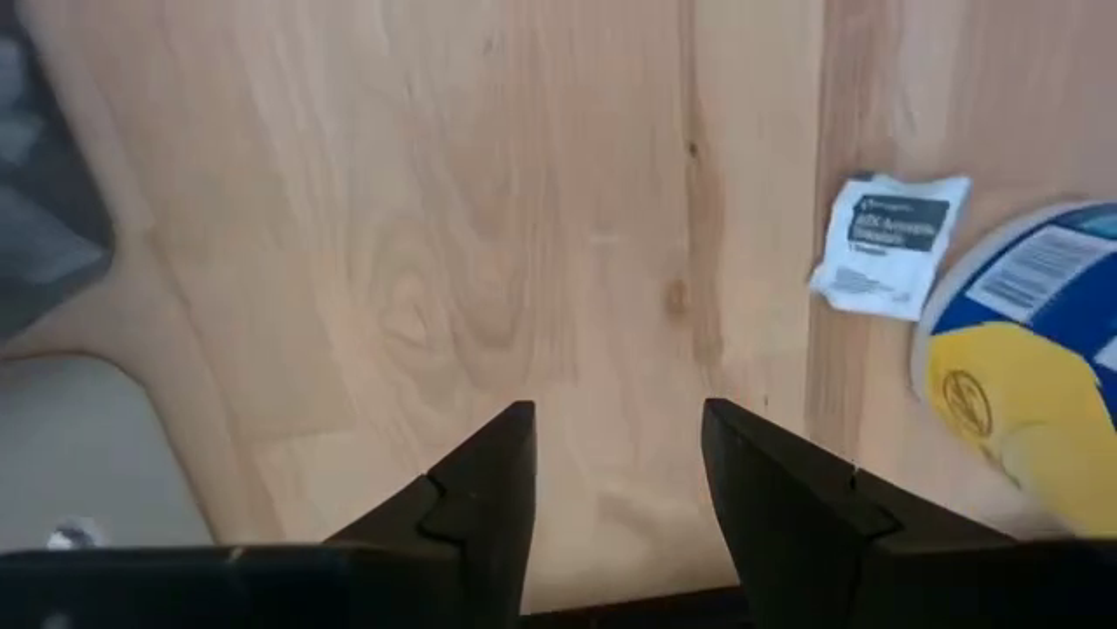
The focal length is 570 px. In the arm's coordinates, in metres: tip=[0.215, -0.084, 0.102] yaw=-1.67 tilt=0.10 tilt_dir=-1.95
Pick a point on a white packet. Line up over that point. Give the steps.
White packet: pixel (894, 217)
Spot straight below the gripper: (564, 266)
Offset right in the image ~ 0.120 m
Offset up in the image ~ 0.016 m
Image right, in the arm's axes = (cos(yaw), sin(yaw)) = (cos(-1.67), sin(-1.67)) = (-0.099, -0.995)
Image up, in the arm's axes = (-sin(yaw), cos(yaw)) = (0.995, -0.099)
Move = offset right * image right + offset up * image up = 0.120 * (-0.099, -0.995) + 0.016 * (0.995, -0.099) = (0.004, -0.121) m
New position = tip + move = (0.215, -0.084) + (0.004, -0.121) = (0.219, -0.205) m
Length of the move = sqrt(0.004**2 + (-0.121)**2) = 0.121 m
Lined up already (within 0.02 m)? 0.121 >= 0.02, so no
